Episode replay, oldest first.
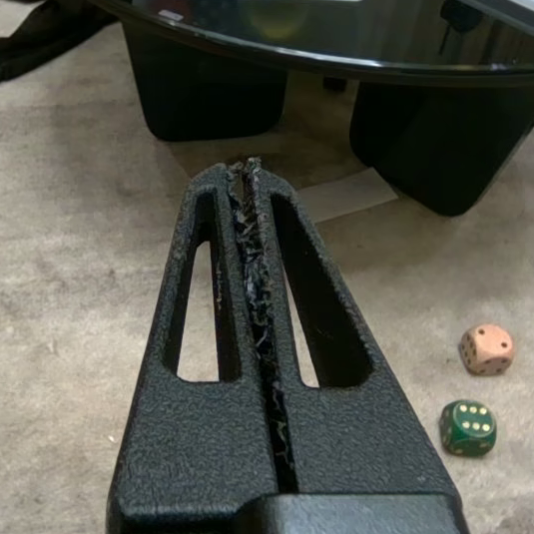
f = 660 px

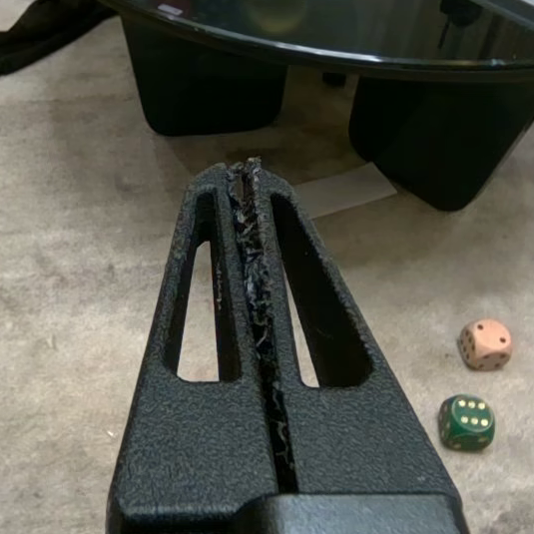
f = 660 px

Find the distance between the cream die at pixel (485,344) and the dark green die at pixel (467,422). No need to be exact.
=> 12 centimetres
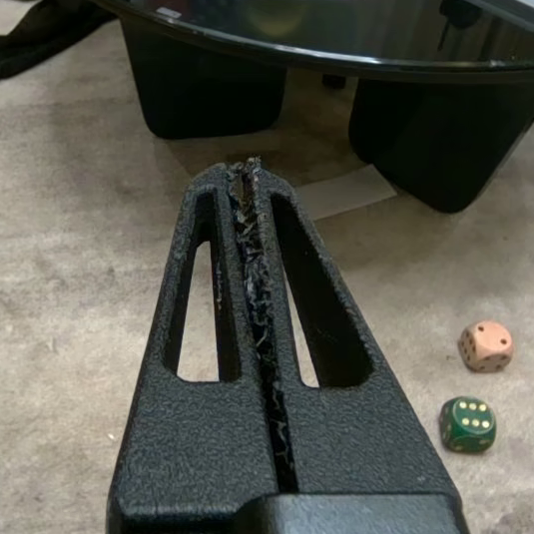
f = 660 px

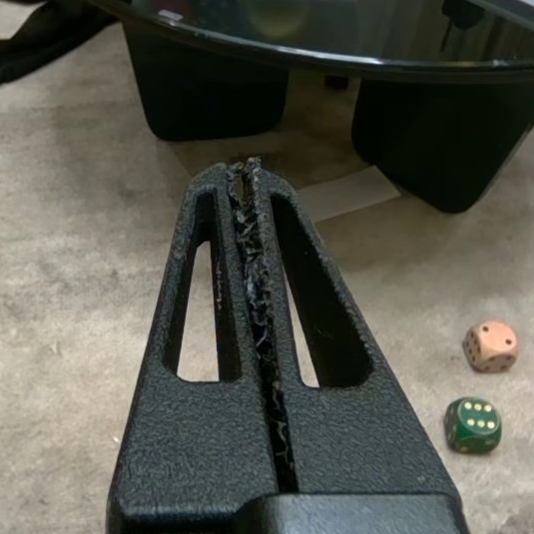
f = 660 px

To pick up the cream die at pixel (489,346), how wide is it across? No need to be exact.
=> 6 centimetres
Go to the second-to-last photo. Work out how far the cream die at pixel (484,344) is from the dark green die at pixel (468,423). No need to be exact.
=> 12 centimetres
